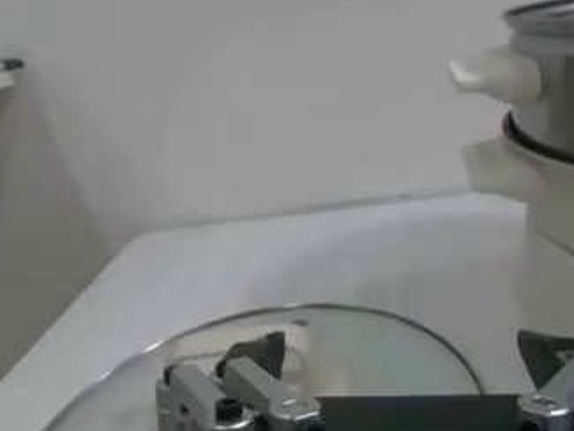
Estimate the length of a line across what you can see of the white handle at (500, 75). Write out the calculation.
True span ≈ 4.9 cm
Edge pixels: (451, 75), (539, 75)
Apparent span = 539 − 451 = 88 px
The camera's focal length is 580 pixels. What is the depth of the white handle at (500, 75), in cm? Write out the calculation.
Distance = focal length × true span ÷ apparent span = 580 × 4.9 ÷ 88 = 32.3 cm
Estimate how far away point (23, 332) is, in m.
0.759
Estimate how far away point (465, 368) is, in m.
0.385
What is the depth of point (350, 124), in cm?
66.9
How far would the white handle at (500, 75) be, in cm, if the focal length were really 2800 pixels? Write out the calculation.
Distance = focal length × true span ÷ apparent span = 2800 × 4.9 ÷ 88 = 155.9 cm
